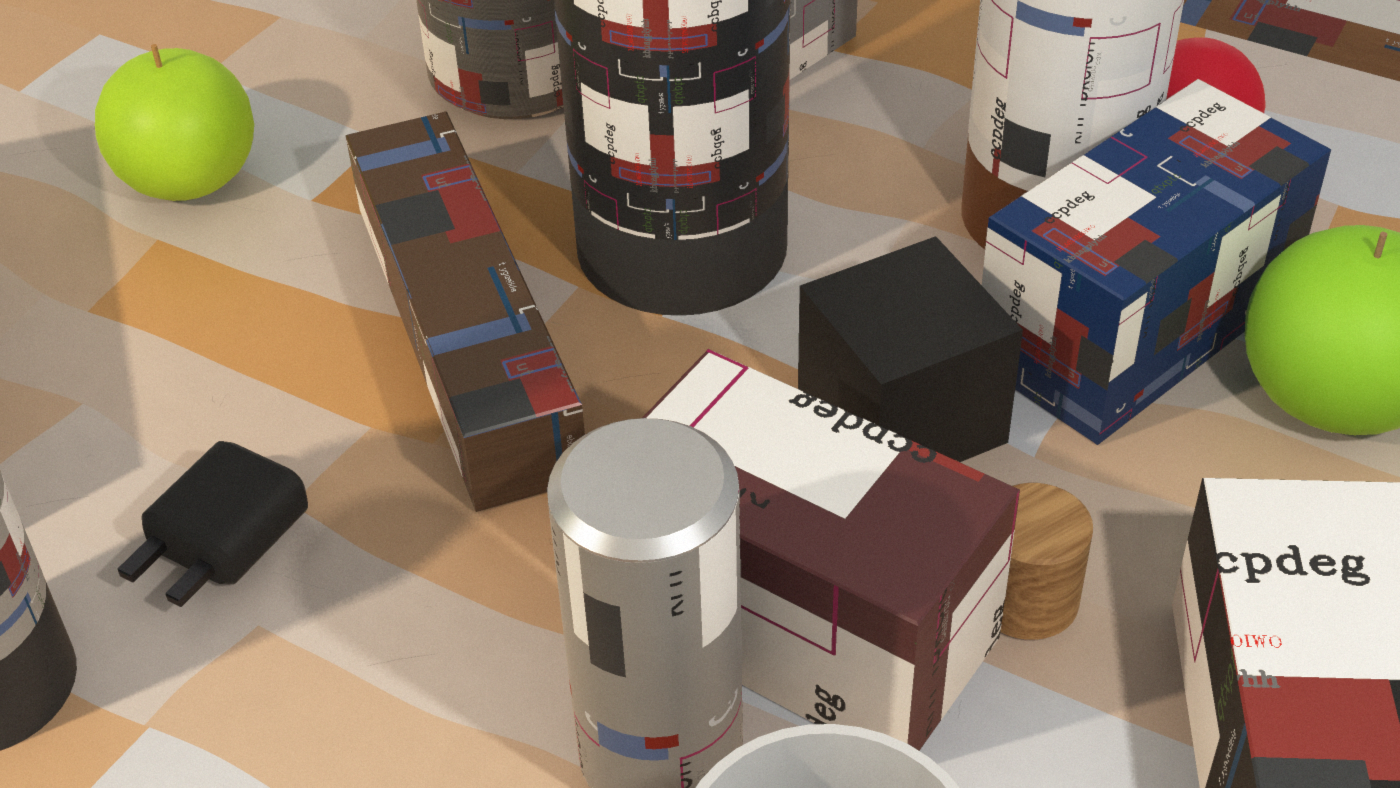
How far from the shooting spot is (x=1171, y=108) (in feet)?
2.430

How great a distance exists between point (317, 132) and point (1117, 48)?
14.21 inches

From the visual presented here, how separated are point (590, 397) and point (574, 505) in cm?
22.1

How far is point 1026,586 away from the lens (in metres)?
0.634

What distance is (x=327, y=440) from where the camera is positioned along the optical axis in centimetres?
72.9

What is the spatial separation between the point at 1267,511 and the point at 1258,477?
0.103m

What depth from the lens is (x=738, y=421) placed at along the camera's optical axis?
625mm

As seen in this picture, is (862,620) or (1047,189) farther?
(1047,189)

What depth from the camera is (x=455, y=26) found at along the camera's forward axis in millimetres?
832

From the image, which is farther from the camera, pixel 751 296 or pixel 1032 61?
pixel 751 296

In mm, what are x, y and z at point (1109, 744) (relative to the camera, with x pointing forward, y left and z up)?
(624, -133, -114)

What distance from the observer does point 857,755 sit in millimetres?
512

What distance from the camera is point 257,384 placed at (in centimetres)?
75.2

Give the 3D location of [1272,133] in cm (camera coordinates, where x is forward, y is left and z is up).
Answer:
(72.8, -21.6, 9.8)

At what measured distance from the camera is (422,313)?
0.718 meters

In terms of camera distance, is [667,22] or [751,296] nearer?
[667,22]

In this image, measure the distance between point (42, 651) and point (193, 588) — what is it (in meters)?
0.057
